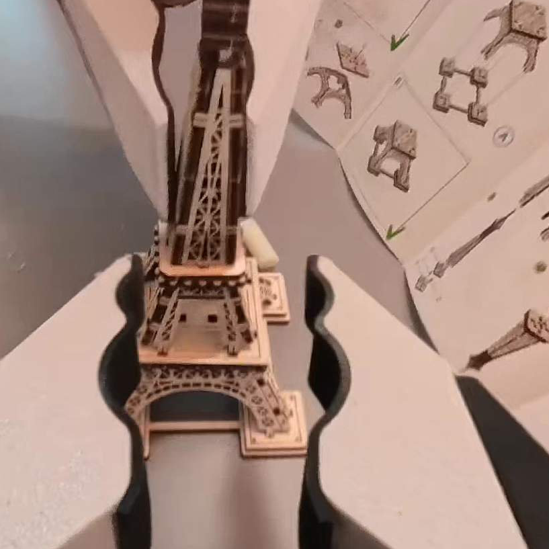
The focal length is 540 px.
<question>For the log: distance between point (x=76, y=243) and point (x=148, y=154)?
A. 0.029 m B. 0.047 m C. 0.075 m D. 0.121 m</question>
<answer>D</answer>
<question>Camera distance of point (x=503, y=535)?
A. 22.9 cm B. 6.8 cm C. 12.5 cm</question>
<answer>B</answer>
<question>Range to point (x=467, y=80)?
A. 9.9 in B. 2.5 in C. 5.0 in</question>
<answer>A</answer>
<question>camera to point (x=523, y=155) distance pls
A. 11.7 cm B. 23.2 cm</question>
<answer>B</answer>
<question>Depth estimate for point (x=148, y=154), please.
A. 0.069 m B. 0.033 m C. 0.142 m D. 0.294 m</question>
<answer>C</answer>
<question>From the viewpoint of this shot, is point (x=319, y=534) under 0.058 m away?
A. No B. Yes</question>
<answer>A</answer>
